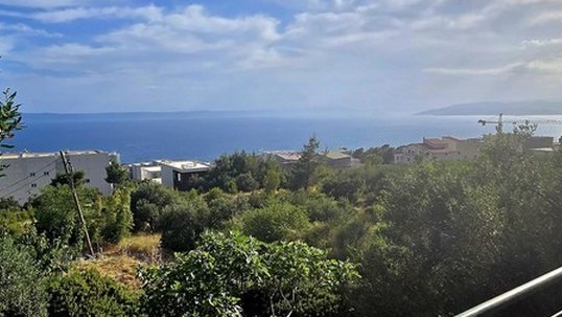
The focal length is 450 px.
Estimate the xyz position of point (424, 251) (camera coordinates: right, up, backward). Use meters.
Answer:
(2.10, -1.40, -6.85)

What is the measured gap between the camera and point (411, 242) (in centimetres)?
710

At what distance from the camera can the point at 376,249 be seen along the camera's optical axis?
7485 mm

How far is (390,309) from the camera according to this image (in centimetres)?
656

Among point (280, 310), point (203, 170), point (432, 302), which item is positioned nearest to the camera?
point (432, 302)

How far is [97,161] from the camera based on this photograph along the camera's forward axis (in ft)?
175

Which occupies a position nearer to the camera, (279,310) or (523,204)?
(523,204)

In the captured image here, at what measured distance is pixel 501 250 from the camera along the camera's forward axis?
6.28 metres

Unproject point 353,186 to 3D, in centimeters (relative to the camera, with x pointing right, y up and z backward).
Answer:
(523, -219, -3387)

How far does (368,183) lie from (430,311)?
90.8 ft

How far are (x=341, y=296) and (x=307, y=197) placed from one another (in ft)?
59.1

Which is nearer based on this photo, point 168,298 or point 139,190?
point 168,298

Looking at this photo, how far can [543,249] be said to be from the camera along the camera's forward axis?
234 inches

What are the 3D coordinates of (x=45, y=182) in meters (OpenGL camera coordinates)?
(-27.54, -2.84, -49.91)

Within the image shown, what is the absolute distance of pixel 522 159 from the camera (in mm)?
8317

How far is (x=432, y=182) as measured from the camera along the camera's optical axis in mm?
7627

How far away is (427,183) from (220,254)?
3611mm

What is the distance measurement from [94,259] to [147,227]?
8.70 metres

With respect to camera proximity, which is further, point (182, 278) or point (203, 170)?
point (203, 170)

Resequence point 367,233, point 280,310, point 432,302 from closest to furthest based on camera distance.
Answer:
point 432,302, point 280,310, point 367,233

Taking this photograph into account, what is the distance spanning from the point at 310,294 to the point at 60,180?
35.1 m

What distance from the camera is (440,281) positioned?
21.0 feet

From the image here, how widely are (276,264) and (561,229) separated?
12.5ft
